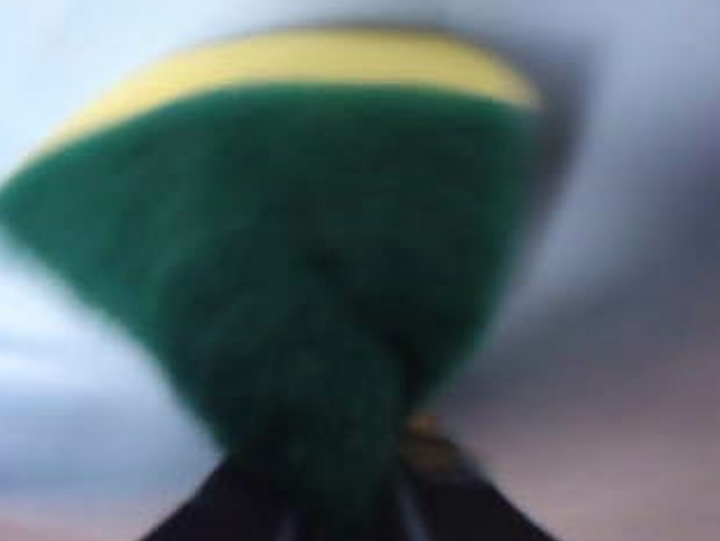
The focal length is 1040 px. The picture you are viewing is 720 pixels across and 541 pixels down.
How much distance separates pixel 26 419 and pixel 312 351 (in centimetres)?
11.3

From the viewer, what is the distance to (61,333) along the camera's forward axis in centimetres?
22.1

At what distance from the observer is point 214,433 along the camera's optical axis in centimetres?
13.1

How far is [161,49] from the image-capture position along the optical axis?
0.648 ft

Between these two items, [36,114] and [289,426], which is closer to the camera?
[289,426]

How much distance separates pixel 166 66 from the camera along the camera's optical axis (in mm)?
195

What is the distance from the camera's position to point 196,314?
0.148 m

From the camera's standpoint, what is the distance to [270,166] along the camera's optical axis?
6.68 inches

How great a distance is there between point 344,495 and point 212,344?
1.44 inches

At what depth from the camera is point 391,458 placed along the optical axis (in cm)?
11.1

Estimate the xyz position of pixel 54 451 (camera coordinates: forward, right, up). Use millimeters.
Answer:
(232, -67, -40)

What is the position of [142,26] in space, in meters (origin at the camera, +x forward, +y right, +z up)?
(0.196, -0.041, 0.046)

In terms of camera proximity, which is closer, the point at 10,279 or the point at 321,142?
the point at 321,142

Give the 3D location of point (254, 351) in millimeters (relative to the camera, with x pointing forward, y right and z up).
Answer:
(140, -14, -11)

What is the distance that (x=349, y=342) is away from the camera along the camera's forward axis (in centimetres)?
14.2

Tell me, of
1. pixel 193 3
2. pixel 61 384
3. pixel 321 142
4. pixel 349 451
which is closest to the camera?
pixel 349 451

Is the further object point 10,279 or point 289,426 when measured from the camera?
point 10,279

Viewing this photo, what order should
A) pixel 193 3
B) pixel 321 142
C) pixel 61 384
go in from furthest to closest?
pixel 61 384 > pixel 193 3 > pixel 321 142

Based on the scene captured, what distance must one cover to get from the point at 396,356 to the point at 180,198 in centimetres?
4.5

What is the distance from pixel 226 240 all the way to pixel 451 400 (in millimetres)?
99

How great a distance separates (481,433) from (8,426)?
0.346 feet

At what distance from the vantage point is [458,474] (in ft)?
0.788

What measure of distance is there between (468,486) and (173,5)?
0.123 m
